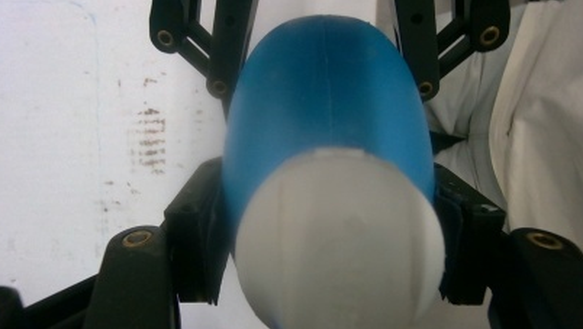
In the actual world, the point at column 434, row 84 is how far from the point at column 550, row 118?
I'd say 38 centimetres.
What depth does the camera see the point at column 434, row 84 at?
Roughly 9 centimetres from the viewpoint.
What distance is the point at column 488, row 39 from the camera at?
The depth is 9 centimetres.
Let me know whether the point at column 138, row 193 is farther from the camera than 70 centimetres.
No.
